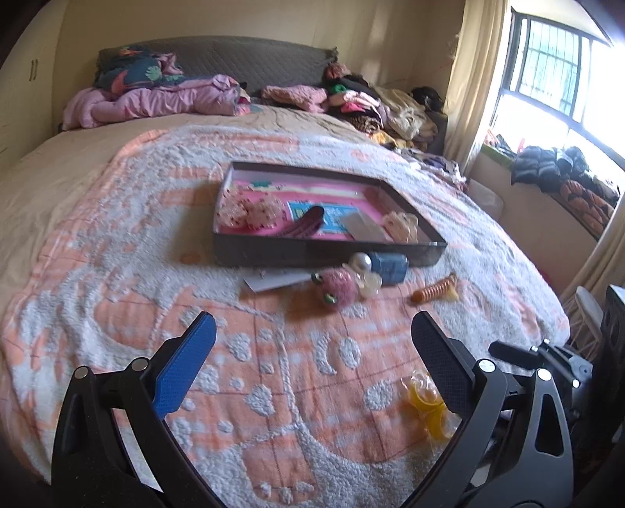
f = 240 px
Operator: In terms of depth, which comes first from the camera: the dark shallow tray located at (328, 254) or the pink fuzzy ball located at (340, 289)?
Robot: pink fuzzy ball
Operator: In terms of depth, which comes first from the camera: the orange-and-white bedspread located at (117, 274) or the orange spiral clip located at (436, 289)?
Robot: orange-and-white bedspread
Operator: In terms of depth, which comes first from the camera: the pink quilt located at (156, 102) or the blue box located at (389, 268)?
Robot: blue box
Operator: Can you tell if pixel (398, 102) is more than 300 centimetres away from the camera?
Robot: Nope.
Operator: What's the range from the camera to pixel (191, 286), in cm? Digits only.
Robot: 20.3
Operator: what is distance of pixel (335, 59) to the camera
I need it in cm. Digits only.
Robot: 163.7
